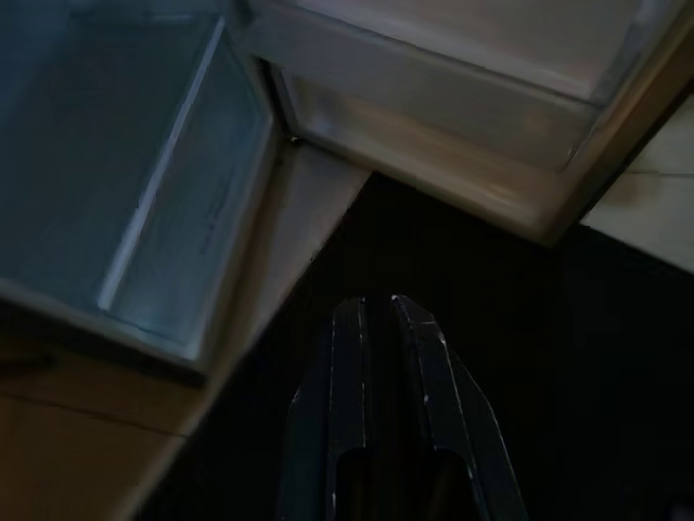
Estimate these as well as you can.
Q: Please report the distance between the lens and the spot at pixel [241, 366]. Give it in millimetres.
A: 690 millimetres, roughly.
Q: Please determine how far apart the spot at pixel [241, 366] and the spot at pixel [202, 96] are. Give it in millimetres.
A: That's roughly 405 millimetres.
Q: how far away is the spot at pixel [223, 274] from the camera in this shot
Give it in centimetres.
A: 65.4 centimetres.
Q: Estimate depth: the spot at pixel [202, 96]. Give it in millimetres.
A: 558 millimetres or so.
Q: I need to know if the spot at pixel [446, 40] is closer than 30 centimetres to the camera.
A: no
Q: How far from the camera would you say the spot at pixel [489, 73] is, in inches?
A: Looks like 18.3 inches.
